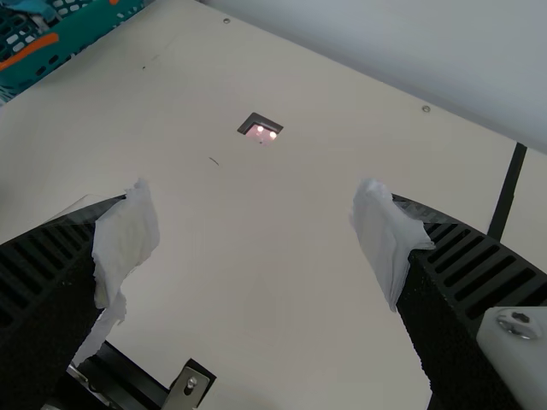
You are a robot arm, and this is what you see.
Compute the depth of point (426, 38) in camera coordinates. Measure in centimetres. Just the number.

56.7

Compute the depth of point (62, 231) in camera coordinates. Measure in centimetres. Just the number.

8.7

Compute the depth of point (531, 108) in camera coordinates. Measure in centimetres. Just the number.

56.3

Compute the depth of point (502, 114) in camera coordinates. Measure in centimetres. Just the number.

59.4

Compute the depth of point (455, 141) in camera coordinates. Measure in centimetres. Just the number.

56.6

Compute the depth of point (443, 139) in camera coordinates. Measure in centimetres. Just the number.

56.6

